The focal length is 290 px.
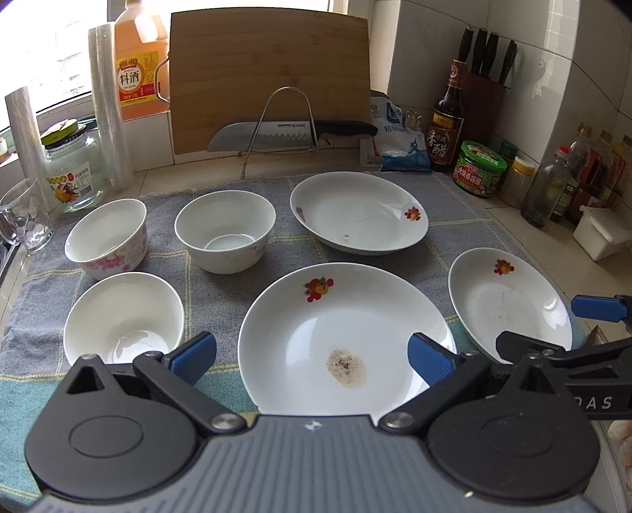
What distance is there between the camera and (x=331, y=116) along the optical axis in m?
0.465

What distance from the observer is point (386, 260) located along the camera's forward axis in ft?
1.124

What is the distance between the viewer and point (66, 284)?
0.265 metres

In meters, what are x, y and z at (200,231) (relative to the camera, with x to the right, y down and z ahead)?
(-0.128, -0.039, 0.318)

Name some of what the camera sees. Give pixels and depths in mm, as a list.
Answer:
- grey towel (237,284): 297 mm

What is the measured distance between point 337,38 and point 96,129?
0.446m

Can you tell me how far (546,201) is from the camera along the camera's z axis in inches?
16.32

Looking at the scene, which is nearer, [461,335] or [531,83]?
[461,335]

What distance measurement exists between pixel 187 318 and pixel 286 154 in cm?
34.5

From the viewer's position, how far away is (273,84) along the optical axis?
1.336 feet

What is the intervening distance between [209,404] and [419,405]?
0.054m

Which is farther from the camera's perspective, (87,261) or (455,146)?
(455,146)

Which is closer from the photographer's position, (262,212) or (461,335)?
(461,335)

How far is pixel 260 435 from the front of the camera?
0.179 ft

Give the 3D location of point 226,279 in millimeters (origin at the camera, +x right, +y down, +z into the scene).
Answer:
(-91, 14, 300)

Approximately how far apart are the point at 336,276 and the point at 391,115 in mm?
395

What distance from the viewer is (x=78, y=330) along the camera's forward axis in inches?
7.16

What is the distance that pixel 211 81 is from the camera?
1.215 ft
